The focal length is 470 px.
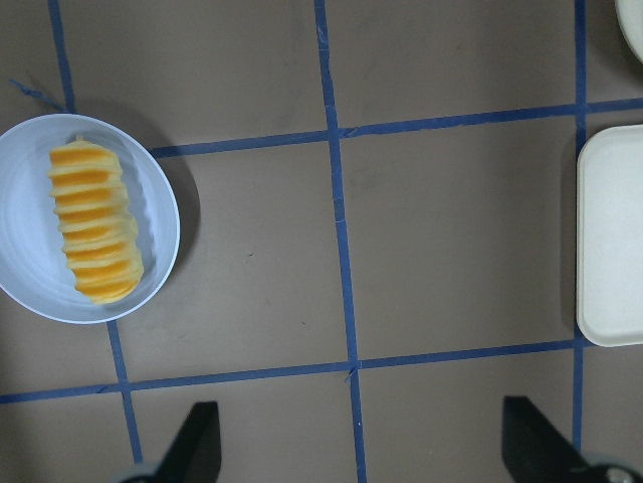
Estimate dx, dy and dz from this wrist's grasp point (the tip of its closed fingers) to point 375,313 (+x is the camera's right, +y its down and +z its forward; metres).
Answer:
(0.042, 0.017, 0.324)

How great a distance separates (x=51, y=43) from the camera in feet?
1.422

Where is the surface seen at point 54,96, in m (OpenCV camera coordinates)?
(-0.256, -0.138, 0.443)

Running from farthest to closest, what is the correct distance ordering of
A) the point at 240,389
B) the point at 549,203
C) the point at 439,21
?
the point at 240,389 → the point at 549,203 → the point at 439,21

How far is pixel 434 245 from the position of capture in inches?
18.51

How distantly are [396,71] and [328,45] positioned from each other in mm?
68

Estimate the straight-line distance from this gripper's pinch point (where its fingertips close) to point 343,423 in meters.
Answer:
0.375

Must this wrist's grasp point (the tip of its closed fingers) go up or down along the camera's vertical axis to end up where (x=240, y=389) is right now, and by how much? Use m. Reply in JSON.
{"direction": "down", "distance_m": 0.101}

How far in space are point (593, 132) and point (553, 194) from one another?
6.9 cm

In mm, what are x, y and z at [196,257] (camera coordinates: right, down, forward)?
(-129, 16, 474)

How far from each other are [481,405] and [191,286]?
0.334 metres

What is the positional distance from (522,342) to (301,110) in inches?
12.96

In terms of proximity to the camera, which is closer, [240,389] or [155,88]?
[155,88]

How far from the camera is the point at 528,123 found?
0.448 metres

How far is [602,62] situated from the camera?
1.433 feet

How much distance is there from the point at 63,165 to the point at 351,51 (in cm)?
27.9

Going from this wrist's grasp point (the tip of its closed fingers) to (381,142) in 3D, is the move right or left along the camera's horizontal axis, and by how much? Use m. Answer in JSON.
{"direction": "right", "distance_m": 0.044}

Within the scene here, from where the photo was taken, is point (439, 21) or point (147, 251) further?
point (147, 251)

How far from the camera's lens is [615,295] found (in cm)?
47.8

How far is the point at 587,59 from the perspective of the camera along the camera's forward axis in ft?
1.431

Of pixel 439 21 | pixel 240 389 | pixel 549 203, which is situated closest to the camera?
pixel 439 21

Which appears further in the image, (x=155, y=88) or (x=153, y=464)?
(x=153, y=464)

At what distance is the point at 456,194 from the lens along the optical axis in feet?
1.511

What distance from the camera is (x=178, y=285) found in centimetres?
47.9

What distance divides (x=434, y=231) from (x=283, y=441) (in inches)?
11.00

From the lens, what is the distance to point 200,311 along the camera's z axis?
0.484 meters

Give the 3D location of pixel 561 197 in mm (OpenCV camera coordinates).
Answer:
(235, -43, 461)
